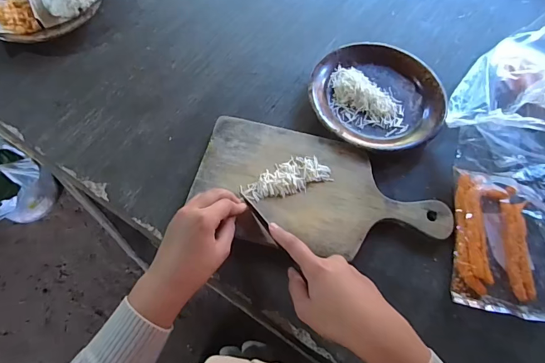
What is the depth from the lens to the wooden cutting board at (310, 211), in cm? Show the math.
Edge pixels: (210, 134), (448, 237)
Real size parallel to the image plane ≈ 32.2 cm
Size in pixels = √((448 − 210)² + (237 − 134)²) = 259 px
Focal length ≈ 380 px
Distance from the camera = focal length × real size ÷ size in pixels = 380 × 32.2 ÷ 259 = 47.2 cm
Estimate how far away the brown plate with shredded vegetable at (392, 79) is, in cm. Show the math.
Edge pixels: (308, 96), (446, 96)
Real size parallel to the image plane ≈ 19.8 cm
Size in pixels = 446 − 308 = 138 px
Distance from the camera = focal length × real size ÷ size in pixels = 380 × 19.8 ÷ 138 = 54.5 cm
